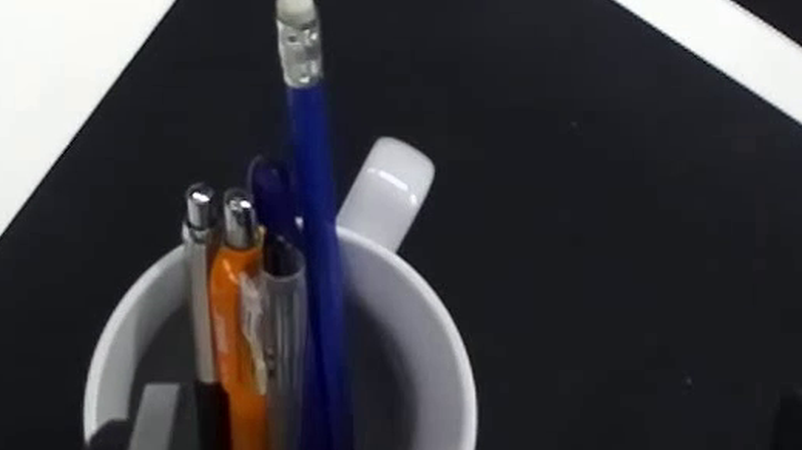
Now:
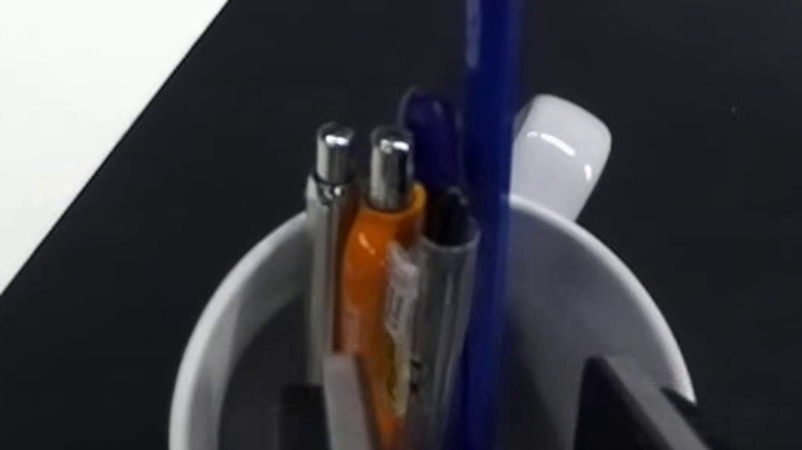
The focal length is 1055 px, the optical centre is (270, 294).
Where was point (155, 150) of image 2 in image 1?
[87, 165]
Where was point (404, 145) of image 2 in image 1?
[247, 204]
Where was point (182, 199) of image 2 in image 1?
[111, 207]
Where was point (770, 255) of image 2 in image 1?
[601, 248]
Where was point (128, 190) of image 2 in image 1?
[65, 200]
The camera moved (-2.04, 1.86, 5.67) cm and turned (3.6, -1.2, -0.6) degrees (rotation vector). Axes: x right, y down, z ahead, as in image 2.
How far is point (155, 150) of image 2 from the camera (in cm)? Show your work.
In image 1: (87, 165)
Lens distortion: small
Corrected for the turn = (87, 165) rotated by (-3.6, 1.2, 0.6) degrees = (112, 230)
Disparity in y = 230 − 150 = 80 px
Pixels from centre = 230 − 294 = -64 px
Depth = (focal length × move down − pixels from centre × move ahead) / disparity = (1055 × 1.86 − (-64) × 5.67) / 80 = (1962.3 − (-362.88)) / 80 = 2325.18 / 80 = 29.1 cm
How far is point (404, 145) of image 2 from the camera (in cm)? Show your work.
In image 1: (247, 204)
Lens distortion: small
Corrected for the turn = (247, 204) rotated by (-3.6, 1.2, 0.6) degrees = (270, 270)
Disparity in x = 270 − 404 = -134 px
Pixels from centre = 270 − 270 = 0 px
Depth = (focal length × move right − pixels from centre × move ahead) / disparity = (1055 × (-2.04) − 0 × 5.67) / (-134) = (-2152.2 − 0) / (-134) = -2152.2 / (-134) = 16.1 cm
